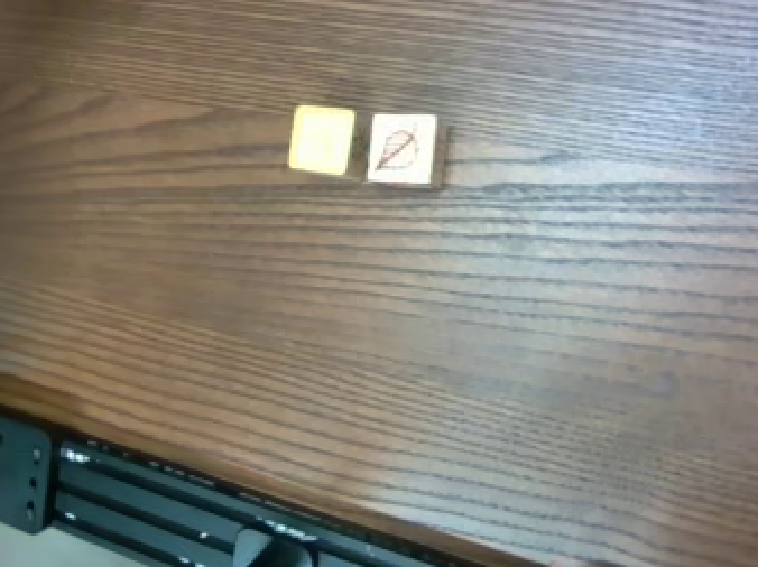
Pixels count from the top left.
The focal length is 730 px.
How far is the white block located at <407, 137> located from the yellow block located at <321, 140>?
4.1 cm

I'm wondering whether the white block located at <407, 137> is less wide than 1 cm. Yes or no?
no

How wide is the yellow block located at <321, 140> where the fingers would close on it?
3.0 cm

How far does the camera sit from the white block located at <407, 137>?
33.0 cm

